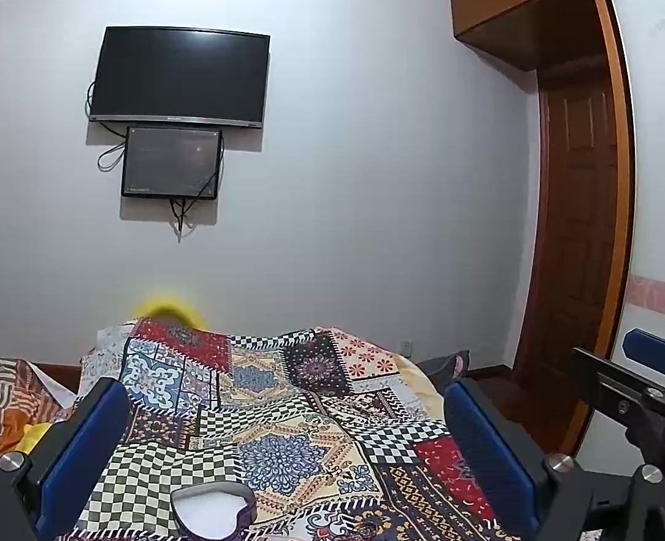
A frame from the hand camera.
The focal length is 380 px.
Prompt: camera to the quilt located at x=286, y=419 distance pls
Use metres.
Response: 0.593 metres

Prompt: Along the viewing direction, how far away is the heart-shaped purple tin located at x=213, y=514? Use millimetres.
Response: 345 millimetres

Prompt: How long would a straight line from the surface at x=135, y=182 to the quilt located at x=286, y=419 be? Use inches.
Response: 45.8 inches

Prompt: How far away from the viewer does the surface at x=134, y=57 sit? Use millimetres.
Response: 1214 millimetres

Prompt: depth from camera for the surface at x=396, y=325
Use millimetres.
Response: 1952 millimetres

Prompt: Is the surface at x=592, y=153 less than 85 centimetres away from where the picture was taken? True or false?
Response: False

